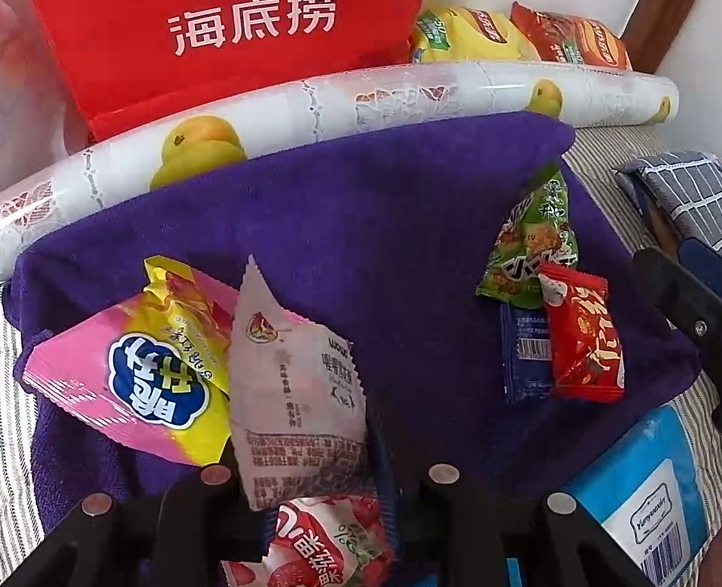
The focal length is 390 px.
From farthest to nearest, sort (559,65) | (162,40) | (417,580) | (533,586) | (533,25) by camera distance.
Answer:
(533,25) → (559,65) → (162,40) → (417,580) → (533,586)

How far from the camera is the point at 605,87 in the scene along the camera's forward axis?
272 millimetres

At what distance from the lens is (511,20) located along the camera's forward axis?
0.35 metres

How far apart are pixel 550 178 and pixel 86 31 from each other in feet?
0.84

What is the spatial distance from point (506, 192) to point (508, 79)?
85 mm

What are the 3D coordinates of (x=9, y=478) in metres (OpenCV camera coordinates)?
(-0.191, 0.102, 0.131)

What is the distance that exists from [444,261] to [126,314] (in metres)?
0.17

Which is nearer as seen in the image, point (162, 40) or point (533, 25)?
point (162, 40)

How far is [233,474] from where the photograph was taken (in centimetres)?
7.4

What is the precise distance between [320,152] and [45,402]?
0.18 metres

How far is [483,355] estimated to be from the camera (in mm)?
196

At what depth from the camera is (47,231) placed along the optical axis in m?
0.16

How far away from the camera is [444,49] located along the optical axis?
26.6 cm

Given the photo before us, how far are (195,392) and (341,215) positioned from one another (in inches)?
5.37

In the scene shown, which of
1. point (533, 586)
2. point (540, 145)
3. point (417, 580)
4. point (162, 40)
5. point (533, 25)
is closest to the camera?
point (533, 586)

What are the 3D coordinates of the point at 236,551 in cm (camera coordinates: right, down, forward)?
(-2.3, 5.1, 6.2)

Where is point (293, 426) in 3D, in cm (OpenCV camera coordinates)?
(-1.4, 2.8, 7.8)

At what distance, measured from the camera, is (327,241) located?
8.46 inches

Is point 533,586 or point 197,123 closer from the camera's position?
point 533,586

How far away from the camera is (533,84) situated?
0.24m

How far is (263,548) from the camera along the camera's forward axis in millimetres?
63

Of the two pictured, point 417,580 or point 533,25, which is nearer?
point 417,580

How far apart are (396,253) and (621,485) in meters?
0.16
